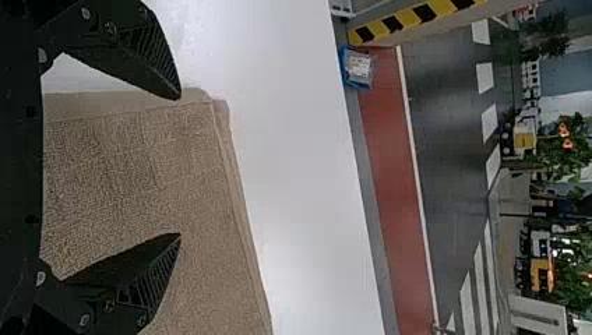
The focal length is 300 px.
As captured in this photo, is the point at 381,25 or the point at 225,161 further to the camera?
the point at 381,25

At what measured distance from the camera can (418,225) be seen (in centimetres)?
287.9

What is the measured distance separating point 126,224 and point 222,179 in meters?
0.084

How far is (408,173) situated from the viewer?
2.750 meters

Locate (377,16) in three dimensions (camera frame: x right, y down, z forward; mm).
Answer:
(498, -919, 1836)

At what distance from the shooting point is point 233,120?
0.282 metres

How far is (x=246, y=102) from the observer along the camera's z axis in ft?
0.969

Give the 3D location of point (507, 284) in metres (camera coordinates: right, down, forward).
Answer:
(4.607, 2.572, 6.521)

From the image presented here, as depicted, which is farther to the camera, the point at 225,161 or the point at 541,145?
the point at 541,145

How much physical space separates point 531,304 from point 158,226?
26.108ft

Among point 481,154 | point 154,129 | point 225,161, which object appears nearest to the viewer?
point 154,129

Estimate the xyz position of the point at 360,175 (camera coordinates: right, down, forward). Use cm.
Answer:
(44.4, 6.1, 207.8)

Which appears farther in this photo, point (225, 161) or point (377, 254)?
point (377, 254)

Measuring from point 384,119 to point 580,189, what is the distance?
7746 mm

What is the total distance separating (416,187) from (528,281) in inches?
265.51

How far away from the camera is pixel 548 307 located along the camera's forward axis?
5.798m

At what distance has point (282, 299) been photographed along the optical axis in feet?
1.056

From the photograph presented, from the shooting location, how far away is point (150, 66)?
145 millimetres

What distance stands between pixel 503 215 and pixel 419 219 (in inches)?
168.98

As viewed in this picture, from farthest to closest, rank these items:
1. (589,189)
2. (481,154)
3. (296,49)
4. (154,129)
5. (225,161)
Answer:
(589,189) > (481,154) > (296,49) > (225,161) > (154,129)

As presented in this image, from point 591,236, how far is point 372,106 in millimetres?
8211

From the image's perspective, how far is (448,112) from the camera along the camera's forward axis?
3.934 m

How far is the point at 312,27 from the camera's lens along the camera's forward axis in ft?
1.229
